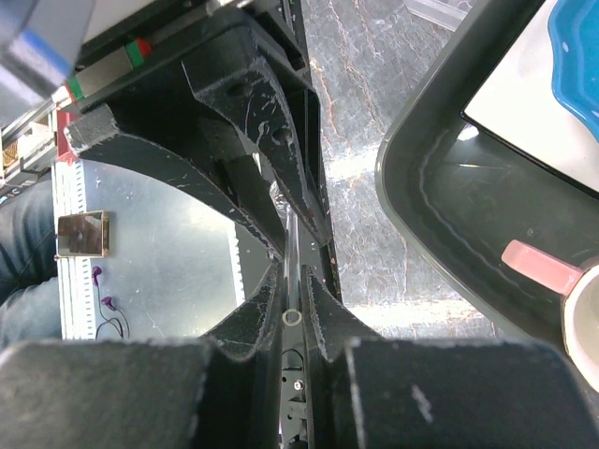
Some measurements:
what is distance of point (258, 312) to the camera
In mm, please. 98 mm.
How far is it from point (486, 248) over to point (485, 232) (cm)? 1.3 cm.
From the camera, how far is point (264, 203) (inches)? 7.8 in.
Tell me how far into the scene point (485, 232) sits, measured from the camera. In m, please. 0.302 m.
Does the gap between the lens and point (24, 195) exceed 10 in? Yes.
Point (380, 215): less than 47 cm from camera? Yes.
